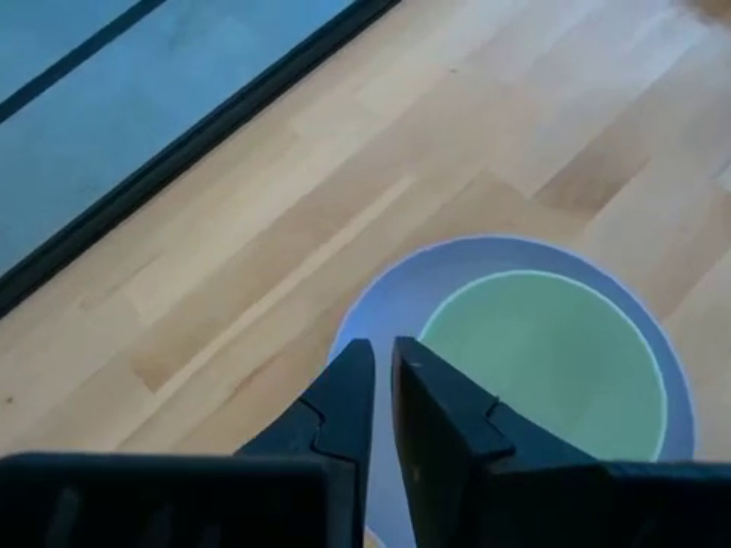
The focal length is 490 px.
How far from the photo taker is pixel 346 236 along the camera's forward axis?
1.422 feet

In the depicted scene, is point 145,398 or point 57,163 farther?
point 57,163

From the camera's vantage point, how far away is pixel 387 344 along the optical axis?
389 mm

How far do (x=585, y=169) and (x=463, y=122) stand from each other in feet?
0.38

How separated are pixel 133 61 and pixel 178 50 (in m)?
0.16

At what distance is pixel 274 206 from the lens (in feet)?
1.46

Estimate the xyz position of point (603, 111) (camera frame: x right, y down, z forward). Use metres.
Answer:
(0.221, -0.151, 0.473)

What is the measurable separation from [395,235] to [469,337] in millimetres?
132

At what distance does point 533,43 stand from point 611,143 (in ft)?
0.43

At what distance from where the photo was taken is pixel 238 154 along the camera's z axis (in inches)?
18.32

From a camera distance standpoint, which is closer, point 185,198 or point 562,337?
point 562,337

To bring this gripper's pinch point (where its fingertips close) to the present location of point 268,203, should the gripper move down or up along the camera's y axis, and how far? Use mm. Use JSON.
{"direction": "up", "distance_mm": 85}

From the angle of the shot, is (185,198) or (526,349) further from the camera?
(185,198)

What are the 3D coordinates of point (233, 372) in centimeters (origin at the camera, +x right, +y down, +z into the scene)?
(-10.7, 8.0, 39.3)

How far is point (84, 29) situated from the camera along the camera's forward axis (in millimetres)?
1659

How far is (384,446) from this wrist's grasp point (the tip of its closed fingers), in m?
0.28

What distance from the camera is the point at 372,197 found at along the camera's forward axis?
44.7 centimetres

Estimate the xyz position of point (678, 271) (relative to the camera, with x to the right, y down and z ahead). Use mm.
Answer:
(254, -2, 416)

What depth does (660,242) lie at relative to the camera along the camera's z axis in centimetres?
42.6

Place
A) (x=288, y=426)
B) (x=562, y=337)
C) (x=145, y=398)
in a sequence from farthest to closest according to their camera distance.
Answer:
(x=145, y=398)
(x=562, y=337)
(x=288, y=426)

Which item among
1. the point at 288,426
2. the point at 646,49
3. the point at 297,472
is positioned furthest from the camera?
the point at 646,49

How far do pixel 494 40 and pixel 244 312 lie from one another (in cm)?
36.7

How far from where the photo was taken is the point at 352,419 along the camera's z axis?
0.07 m

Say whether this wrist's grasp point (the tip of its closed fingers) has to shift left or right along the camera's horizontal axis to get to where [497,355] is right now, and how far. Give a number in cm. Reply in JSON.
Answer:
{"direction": "right", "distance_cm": 8.9}

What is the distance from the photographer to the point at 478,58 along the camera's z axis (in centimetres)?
49.8

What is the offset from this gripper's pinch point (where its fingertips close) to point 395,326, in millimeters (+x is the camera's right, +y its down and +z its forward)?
(20, 21, 282)

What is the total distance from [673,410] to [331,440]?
1.266 ft
